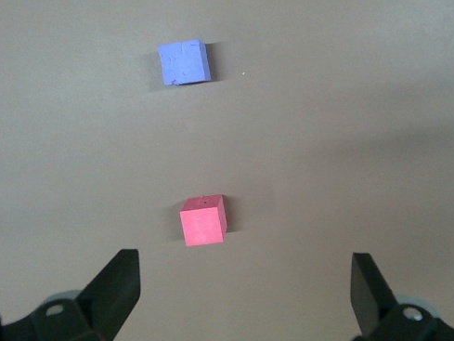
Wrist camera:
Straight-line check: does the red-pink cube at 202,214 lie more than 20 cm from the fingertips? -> Yes.
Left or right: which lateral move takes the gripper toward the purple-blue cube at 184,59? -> left
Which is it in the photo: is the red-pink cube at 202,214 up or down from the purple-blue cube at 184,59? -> down
